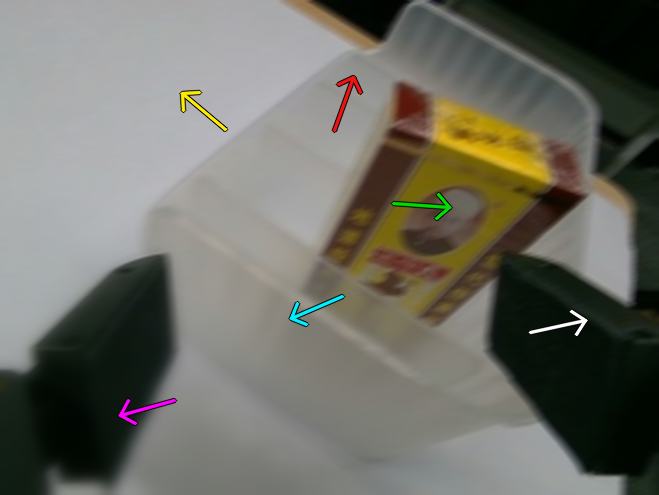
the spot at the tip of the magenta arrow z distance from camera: 6.9 centimeters
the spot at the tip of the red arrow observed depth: 27.5 centimeters
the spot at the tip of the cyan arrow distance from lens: 12.8 centimeters
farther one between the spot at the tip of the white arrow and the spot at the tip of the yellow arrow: The spot at the tip of the yellow arrow
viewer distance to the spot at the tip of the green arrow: 14.1 centimeters
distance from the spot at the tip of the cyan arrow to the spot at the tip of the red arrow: 19.4 centimeters
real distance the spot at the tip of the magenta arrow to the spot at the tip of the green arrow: 10.8 centimeters
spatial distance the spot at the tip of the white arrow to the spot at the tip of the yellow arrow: 28.3 centimeters
